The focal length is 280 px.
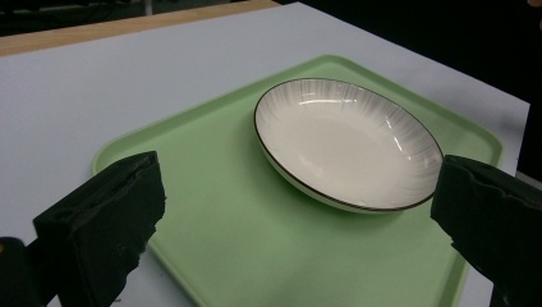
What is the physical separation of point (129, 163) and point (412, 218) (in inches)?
9.31

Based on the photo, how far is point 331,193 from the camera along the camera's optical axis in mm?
235

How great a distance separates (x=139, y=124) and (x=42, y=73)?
0.139 meters

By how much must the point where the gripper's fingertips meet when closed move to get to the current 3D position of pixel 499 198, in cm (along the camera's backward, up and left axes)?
(5.0, -0.3, -4.3)

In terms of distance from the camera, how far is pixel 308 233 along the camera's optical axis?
0.213 metres

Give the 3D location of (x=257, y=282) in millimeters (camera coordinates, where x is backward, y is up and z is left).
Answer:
(-180, -83, 9)

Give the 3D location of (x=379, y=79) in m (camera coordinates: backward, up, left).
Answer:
(-0.411, 0.110, -0.160)

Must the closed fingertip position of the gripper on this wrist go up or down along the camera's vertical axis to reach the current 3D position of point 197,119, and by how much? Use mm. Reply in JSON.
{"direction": "up", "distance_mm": 42}

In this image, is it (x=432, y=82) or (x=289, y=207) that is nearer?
(x=289, y=207)

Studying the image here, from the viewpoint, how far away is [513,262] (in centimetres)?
6.1

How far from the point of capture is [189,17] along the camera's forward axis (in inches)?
20.72

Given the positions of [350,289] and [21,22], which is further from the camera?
[21,22]

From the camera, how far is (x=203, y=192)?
223mm

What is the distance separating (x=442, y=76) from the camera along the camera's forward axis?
488mm

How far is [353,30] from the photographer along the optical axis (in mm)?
581

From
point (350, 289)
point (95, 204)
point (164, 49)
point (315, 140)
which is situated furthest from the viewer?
point (164, 49)

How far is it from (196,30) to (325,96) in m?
0.258

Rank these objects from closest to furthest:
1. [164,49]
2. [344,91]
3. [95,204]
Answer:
[95,204], [344,91], [164,49]

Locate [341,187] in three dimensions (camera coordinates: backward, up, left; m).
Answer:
(-0.243, -0.029, -0.062)

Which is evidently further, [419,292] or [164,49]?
[164,49]

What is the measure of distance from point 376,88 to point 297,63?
124 millimetres

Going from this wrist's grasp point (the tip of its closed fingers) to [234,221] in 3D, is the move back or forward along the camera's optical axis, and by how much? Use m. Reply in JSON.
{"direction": "forward", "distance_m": 0.095}

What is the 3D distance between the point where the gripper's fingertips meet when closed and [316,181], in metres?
0.135

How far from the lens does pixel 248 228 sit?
207 millimetres

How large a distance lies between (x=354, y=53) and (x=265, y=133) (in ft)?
1.057

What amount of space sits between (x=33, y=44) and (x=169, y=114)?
24.6 cm

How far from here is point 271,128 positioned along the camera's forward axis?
10.70 inches
